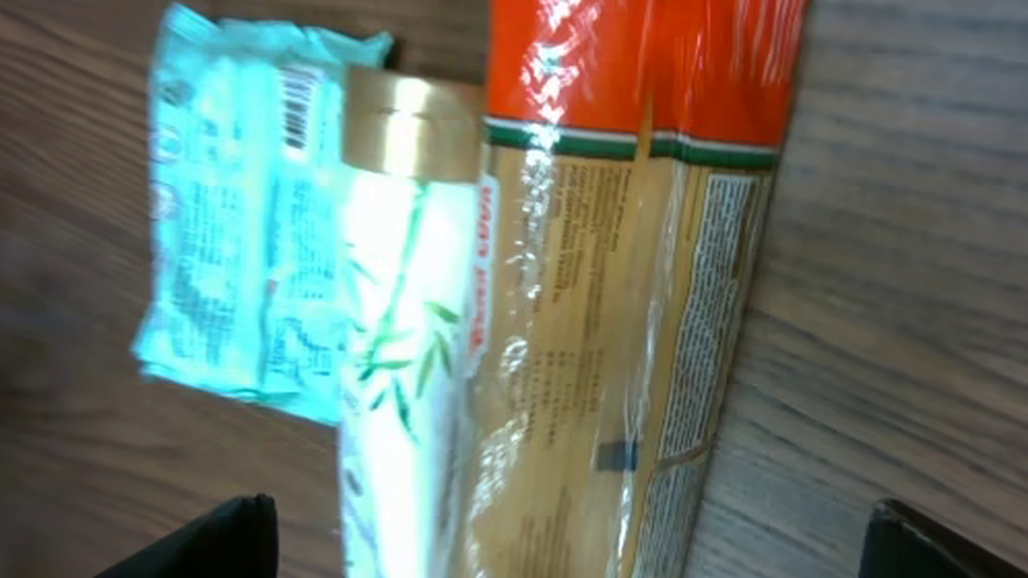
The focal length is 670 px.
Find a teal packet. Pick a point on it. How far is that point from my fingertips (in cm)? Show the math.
Where the fingertips would meet: at (564, 536), depth: about 9.5 cm
Teal packet: at (244, 335), depth: about 22.4 cm
Forward = object depth - fingertip depth = 22.4 - 9.5 = 12.9 cm
Right of the fingertips: about -10.8 cm
Down from the fingertips: about -2.0 cm
Straight-line distance = sqrt(forward^2 + right^2 + down^2) = sqrt(12.9^2 + (-10.8)^2 + (-2.0)^2) = 16.9 cm
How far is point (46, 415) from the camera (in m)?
0.331
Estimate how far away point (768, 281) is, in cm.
19.0
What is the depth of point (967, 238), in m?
0.170
